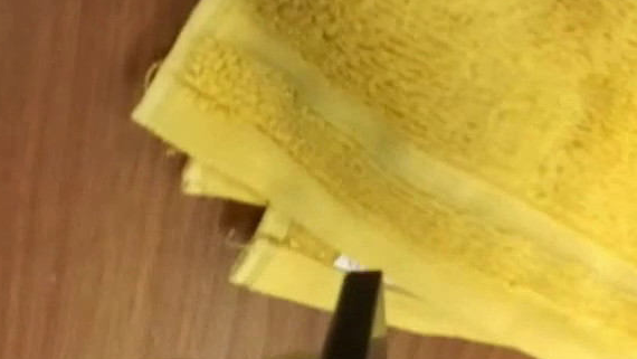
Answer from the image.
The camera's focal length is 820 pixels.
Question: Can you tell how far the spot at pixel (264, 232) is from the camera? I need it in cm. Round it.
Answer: 23

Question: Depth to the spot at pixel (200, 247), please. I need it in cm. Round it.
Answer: 24

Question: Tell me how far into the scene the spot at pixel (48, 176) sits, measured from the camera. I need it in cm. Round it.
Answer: 21

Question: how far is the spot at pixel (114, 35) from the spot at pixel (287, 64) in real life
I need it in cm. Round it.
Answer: 4

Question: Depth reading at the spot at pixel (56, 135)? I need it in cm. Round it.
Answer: 21

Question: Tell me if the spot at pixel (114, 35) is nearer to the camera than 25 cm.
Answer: Yes

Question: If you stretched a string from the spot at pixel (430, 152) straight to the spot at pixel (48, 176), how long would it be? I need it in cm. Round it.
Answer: 9

